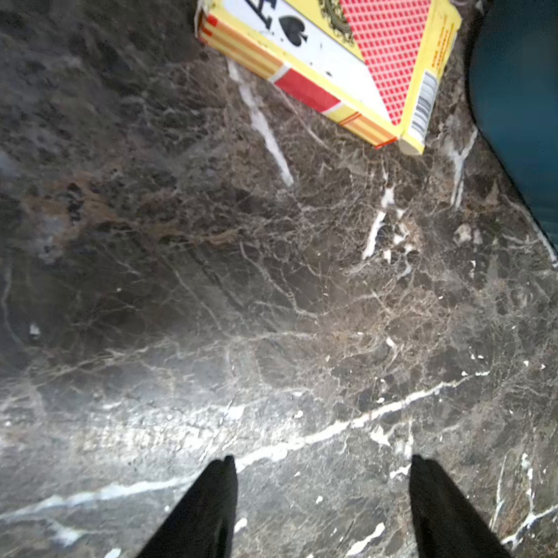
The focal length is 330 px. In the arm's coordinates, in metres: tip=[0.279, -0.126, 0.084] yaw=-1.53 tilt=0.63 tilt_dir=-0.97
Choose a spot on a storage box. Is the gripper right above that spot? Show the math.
Storage box: at (355, 56)
Spot straight below the gripper: (247, 383)
Error right in the picture ≈ 0.042 m
Error up in the picture ≈ 0.130 m
Picture right, in the arm's axes = (cos(yaw), sin(yaw)) = (cos(-1.53), sin(-1.53)) = (0.041, -0.999)
Picture up, in the arm's axes = (-sin(yaw), cos(yaw)) = (0.999, 0.041)
Move = error right × picture right + error up × picture up = 0.042 × (0.041, -0.999) + 0.130 × (0.999, 0.041) = (0.132, -0.037) m
Target = tip + move = (0.279, -0.126) + (0.132, -0.037) = (0.411, -0.163) m
Distance to move = √(0.132² + (-0.037)²) = 0.137 m
Lined up (within 0.02 m)? 0.137 ≥ 0.02, so no
